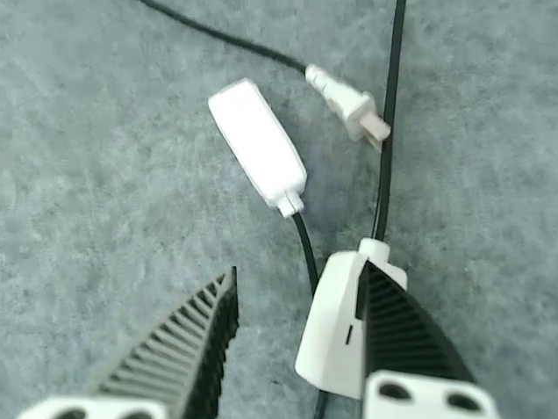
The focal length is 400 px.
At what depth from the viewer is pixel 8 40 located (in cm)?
21.1

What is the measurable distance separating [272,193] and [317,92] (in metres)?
0.065

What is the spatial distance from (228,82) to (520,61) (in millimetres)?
139

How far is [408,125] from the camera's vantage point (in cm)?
18.3

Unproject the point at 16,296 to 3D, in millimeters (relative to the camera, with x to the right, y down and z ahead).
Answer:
(-117, 39, 175)

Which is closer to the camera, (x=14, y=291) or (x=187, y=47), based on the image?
(x=14, y=291)

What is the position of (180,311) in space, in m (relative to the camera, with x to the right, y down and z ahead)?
(-0.025, 0.026, 0.099)

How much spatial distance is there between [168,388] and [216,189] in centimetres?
11.4

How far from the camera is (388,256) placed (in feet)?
0.510

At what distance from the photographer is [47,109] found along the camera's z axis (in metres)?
0.198

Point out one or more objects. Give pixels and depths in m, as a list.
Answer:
- white outlet socket [342,328]: 0.138 m
- loose two-prong plug [354,106]: 0.164 m

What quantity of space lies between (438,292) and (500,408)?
0.048 m

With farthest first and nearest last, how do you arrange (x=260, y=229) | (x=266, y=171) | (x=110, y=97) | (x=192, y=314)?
(x=110, y=97) → (x=260, y=229) → (x=266, y=171) → (x=192, y=314)

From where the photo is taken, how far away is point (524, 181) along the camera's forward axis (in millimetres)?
173

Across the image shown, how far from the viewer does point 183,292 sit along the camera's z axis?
0.171m

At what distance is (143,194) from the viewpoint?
183 millimetres

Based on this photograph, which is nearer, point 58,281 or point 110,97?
point 58,281

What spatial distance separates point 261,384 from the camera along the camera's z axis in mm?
159
